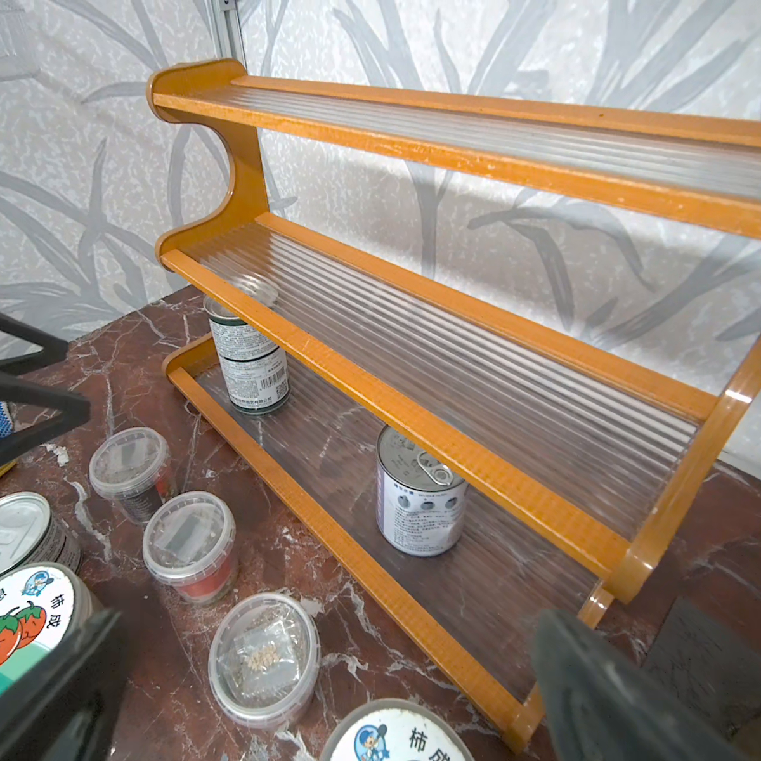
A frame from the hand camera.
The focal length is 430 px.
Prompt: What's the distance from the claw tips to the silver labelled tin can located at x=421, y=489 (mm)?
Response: About 221 mm

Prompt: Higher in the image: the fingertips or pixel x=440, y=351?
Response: Pixel x=440, y=351

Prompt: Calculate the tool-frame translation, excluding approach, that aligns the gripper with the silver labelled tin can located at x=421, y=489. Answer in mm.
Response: Right by 64 mm, down by 112 mm

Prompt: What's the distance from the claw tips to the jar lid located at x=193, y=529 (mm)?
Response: About 275 mm

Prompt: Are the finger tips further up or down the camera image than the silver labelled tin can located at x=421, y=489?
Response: Down

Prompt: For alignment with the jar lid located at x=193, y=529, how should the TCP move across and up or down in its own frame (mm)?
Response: Left by 111 mm, down by 162 mm

